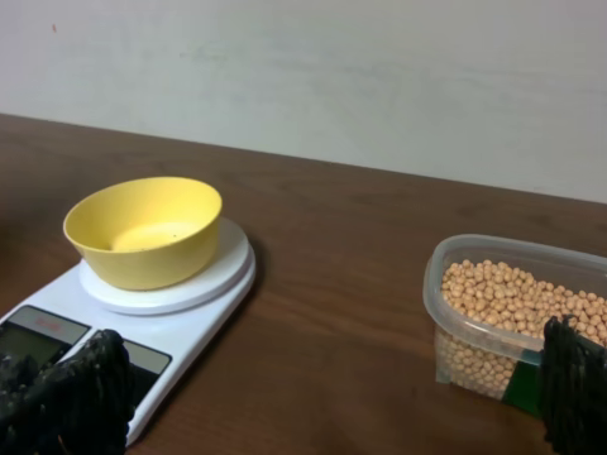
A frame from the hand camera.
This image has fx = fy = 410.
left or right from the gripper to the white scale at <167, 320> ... Left.
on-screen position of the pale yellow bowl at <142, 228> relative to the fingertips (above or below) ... Above.
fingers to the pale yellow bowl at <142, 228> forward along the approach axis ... 26.1 cm.
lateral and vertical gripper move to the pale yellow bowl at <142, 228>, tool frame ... 16.8 cm to the left; 8.4 cm down.
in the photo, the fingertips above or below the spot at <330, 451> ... Above.
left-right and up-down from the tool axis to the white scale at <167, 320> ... 12.1 cm to the left; 12.1 cm down.
